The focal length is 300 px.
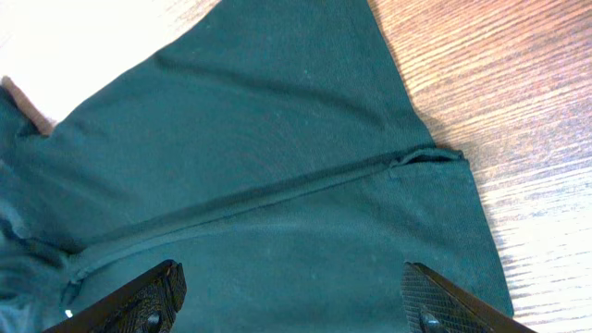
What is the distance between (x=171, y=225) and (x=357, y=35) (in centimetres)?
24.4

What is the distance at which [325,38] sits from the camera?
0.766 feet

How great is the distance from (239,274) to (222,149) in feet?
0.38

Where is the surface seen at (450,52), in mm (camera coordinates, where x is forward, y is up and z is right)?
(203, 77, 108)

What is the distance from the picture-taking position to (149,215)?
1.016ft

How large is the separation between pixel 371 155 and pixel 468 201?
72mm

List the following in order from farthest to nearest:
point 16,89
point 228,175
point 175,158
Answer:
point 16,89 → point 175,158 → point 228,175

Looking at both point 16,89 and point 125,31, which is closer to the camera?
point 125,31

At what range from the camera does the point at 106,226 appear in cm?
33.4

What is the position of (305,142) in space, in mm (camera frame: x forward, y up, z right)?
(244, 18, 10)

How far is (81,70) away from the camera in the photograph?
33.5 centimetres

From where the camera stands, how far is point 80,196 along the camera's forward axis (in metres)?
0.35

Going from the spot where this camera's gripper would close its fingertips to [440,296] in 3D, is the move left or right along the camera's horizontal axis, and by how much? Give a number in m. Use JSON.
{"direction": "right", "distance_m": 0.036}

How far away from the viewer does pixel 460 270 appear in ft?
0.68

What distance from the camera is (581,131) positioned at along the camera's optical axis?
18.1 centimetres

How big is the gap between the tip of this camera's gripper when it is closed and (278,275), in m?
0.18

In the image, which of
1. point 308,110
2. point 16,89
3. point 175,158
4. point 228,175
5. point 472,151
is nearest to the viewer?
point 472,151

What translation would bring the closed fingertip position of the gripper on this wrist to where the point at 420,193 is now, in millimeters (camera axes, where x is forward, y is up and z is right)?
(120, 15, 92)

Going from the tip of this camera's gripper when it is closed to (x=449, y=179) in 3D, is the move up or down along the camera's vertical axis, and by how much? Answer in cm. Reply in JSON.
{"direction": "up", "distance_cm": 2.5}

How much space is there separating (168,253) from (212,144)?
12.3 centimetres

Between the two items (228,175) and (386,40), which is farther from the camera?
(228,175)

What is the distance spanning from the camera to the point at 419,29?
21.0cm

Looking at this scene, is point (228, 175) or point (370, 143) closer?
point (370, 143)

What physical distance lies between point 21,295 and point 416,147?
0.51 metres

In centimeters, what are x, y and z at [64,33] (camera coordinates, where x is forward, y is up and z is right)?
(34.2, 15.2, -26.4)

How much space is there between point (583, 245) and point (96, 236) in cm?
43.5

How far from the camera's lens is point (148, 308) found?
7.4 centimetres
